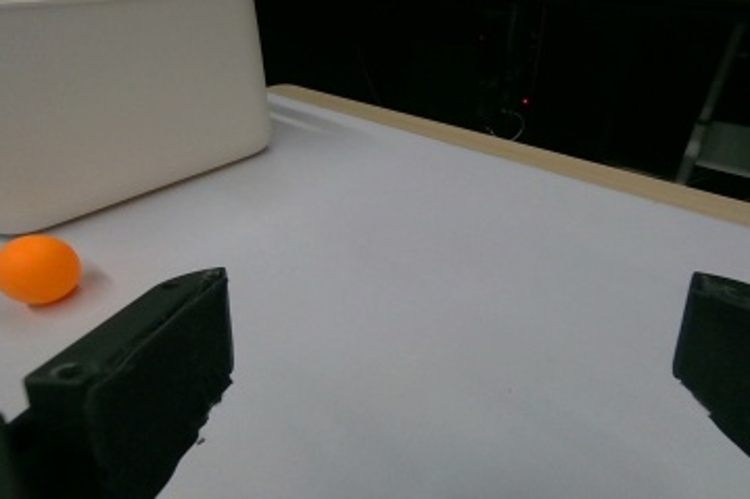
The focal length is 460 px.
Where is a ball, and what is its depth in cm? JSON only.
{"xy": [36, 270], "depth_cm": 24.8}
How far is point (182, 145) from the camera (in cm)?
37.8
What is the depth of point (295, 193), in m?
0.377
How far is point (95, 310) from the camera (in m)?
0.263
